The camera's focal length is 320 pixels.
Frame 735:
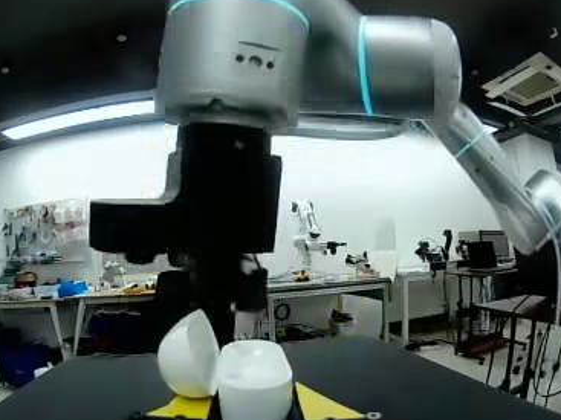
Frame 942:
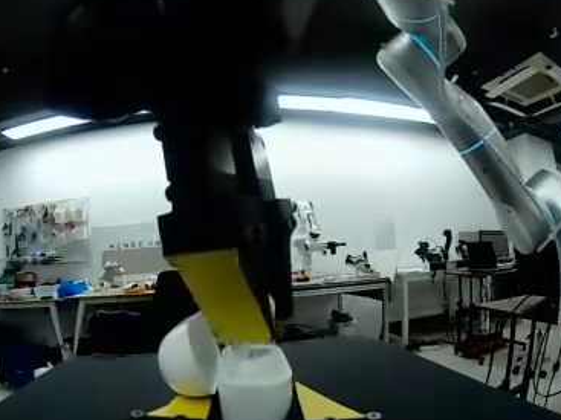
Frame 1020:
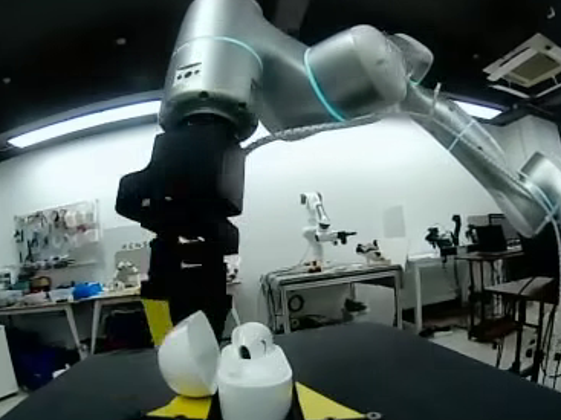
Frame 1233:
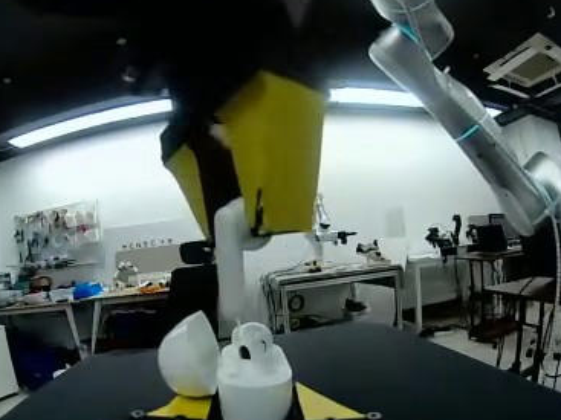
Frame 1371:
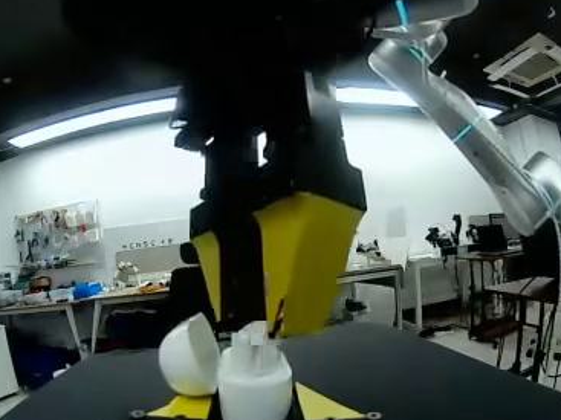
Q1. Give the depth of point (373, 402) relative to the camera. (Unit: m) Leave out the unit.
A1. 0.31

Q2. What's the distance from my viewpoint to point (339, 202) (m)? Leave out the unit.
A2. 0.08

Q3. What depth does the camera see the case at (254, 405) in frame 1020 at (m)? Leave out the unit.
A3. 0.09

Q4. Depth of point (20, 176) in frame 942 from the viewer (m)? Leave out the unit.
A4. 2.80

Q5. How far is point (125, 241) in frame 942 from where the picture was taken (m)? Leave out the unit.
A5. 2.87

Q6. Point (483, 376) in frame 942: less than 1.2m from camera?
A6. No

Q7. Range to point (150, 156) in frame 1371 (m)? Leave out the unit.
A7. 3.13

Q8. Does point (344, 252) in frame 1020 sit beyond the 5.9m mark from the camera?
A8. No

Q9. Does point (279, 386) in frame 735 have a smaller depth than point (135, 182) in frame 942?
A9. Yes

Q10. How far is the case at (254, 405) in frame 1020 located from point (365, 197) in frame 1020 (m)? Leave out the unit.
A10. 3.36

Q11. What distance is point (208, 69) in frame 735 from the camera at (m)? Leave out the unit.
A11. 0.16

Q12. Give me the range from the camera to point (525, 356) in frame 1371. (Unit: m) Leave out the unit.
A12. 1.66

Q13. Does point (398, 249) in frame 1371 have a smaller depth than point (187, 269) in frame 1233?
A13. No

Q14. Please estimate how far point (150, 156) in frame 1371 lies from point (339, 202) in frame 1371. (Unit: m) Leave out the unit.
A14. 3.38

